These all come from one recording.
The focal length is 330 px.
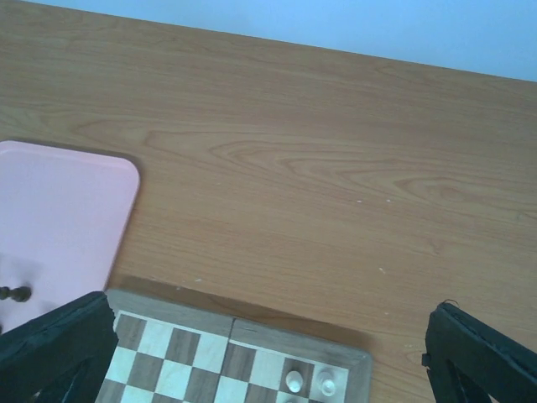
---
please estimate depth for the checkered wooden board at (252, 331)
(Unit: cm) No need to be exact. 33
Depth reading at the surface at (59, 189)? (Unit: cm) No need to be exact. 42
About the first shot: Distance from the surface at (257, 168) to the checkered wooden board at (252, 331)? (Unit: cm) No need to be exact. 19
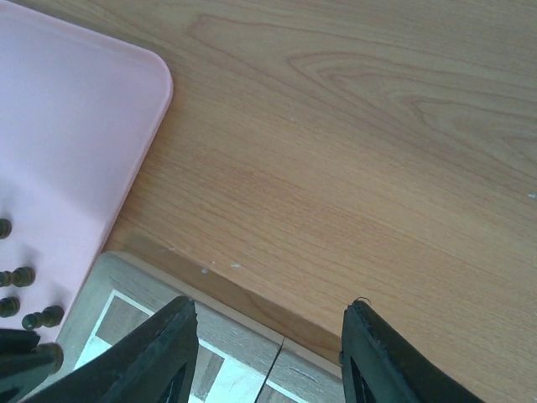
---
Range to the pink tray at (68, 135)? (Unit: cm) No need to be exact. 28
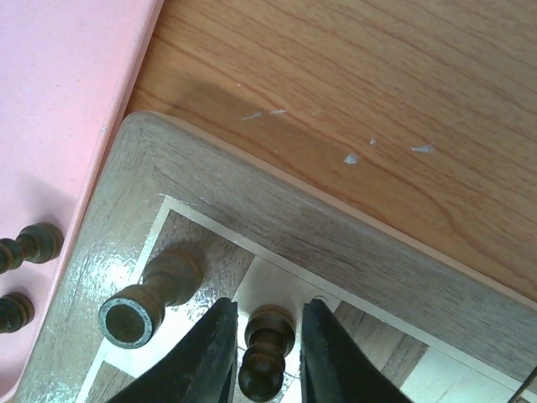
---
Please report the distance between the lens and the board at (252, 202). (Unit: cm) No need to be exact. 10
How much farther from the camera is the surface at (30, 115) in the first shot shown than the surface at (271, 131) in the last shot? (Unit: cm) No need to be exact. 34
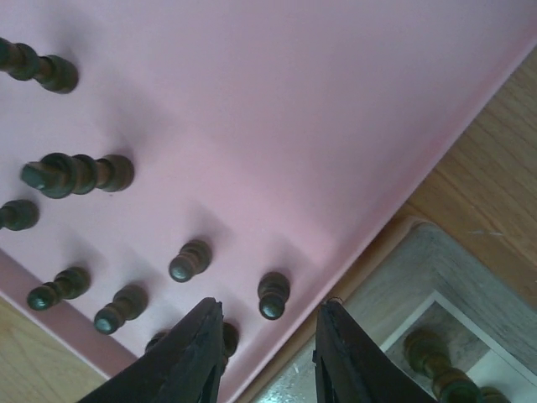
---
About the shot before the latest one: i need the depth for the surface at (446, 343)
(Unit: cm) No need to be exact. 10
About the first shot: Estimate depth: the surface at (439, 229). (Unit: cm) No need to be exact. 39
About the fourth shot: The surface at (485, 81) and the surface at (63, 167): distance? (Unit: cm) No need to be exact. 17
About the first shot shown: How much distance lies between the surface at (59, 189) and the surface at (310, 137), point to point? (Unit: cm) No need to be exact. 33
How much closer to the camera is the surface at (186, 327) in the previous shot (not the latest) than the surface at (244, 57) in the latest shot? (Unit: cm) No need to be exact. 4
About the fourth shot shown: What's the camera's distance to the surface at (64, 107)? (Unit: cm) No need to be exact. 16
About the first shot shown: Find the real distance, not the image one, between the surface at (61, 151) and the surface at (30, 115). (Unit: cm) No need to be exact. 9
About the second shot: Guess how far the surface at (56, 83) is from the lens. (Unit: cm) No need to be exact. 28
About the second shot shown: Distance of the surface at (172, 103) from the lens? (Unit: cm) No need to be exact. 27
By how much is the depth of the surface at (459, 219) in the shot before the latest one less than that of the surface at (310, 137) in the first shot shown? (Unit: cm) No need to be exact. 32
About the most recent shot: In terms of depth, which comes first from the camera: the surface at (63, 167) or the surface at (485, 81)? surface at (63, 167)
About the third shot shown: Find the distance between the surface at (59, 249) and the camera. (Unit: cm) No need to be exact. 13
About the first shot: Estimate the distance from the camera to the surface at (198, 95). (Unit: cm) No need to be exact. 46
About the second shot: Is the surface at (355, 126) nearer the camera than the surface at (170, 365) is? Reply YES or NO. NO.
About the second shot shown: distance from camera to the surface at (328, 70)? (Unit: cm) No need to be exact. 26
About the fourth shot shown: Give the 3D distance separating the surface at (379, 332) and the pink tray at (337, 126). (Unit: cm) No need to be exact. 9
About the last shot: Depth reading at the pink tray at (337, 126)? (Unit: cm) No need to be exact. 15
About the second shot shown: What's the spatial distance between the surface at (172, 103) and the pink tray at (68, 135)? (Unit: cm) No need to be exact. 9
